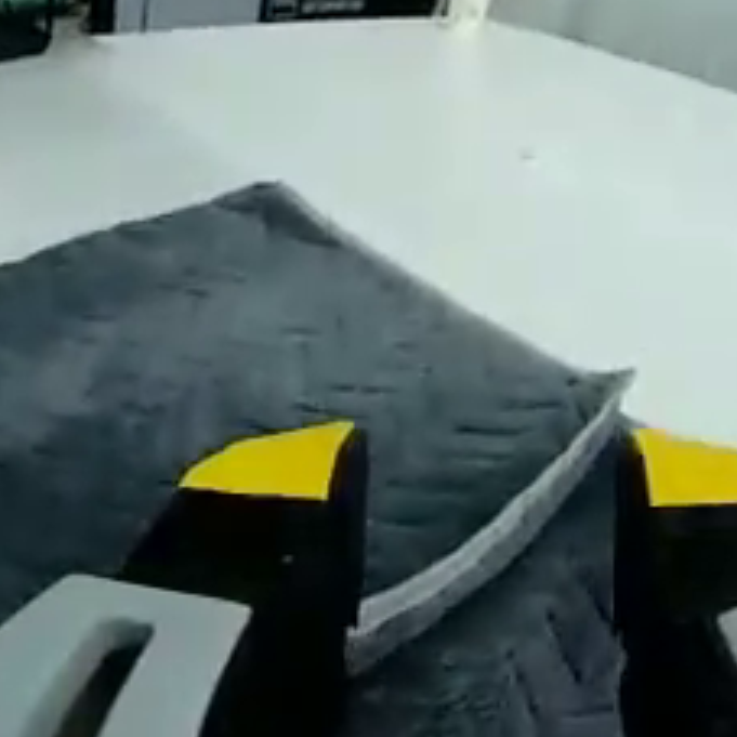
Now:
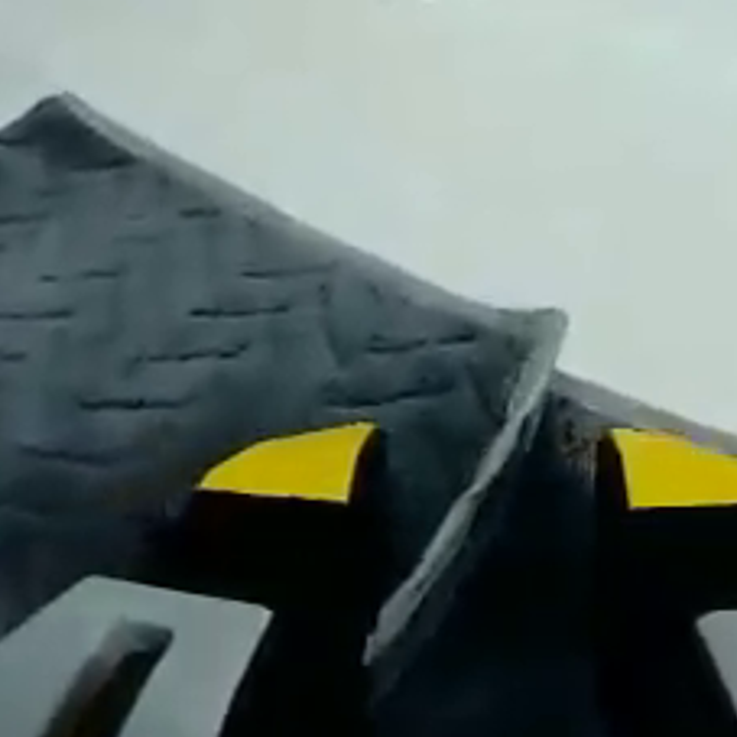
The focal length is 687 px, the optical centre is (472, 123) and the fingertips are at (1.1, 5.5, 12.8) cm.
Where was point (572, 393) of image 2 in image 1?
[627, 424]
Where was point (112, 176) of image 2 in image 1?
[322, 250]
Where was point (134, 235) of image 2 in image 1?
[345, 292]
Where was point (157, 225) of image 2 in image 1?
[361, 289]
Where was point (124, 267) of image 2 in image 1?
[339, 311]
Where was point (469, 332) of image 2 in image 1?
[564, 386]
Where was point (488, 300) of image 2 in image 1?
[581, 366]
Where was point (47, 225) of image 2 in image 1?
[274, 272]
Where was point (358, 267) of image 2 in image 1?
[501, 337]
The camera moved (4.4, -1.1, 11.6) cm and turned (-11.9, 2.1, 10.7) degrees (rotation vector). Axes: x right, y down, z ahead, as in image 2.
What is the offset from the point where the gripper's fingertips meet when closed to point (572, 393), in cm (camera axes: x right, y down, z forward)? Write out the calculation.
Match in image 1: (627, 424)
Lens distortion: too large to triangulate
Estimated depth ≈ 15.2 cm
Right of the camera ≈ 2.4 cm
Down from the camera ≈ 6.4 cm
From the fingertips = (right, down, depth) - fingertips = (2.4, 6.4, 15.2) - (1.1, 5.5, 12.8) = (1.3, 0.9, 2.4) cm
If I closed now, would that point be between the fingertips? no
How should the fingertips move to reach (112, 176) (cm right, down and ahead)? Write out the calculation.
Match in image 1: (322, 250)
Lens distortion: too large to triangulate
Estimated depth ≈ 20.7 cm
Right of the camera ≈ -12.1 cm
Down from the camera ≈ 1.8 cm
From the fingertips = (right, down, depth) - fingertips = (-12.1, 1.8, 20.7) - (1.1, 5.5, 12.8) = (-13.2, -3.7, 7.9) cm
If I closed now, would that point be between the fingertips? no
